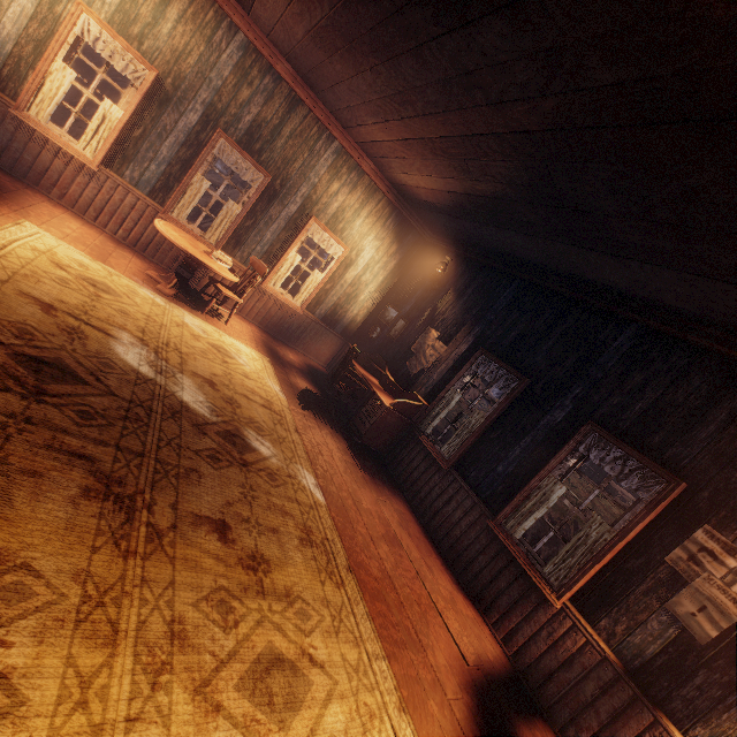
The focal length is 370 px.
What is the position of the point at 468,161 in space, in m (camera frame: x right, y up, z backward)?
(1.22, 2.53, -4.51)

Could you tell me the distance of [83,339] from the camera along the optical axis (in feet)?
10.5

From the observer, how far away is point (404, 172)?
248 inches

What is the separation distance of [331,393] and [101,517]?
5254 mm

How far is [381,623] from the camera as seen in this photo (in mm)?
2924

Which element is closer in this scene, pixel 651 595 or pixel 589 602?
pixel 651 595

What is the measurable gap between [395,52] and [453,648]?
5.72 metres

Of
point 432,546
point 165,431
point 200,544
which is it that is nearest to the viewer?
point 200,544

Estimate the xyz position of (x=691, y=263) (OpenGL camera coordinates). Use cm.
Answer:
(286, 93, -326)

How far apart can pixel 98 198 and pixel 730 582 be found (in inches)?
351

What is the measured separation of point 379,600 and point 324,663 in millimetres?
993

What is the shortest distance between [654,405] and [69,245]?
7102 millimetres

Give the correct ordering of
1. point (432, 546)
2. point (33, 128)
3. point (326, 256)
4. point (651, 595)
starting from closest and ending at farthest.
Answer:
1. point (651, 595)
2. point (432, 546)
3. point (33, 128)
4. point (326, 256)

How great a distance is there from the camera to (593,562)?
3.63m

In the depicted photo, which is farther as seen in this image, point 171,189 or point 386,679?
point 171,189

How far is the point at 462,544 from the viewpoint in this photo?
4.65 meters

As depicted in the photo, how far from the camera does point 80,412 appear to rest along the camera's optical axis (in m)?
2.50

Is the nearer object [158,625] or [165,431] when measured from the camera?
[158,625]

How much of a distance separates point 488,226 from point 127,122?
5.65 metres

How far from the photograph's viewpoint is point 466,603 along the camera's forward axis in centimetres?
414

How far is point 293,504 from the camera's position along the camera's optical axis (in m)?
3.31

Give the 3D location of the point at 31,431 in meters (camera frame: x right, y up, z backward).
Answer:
(-1.96, -0.37, -2.14)

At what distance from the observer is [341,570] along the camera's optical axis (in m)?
3.05
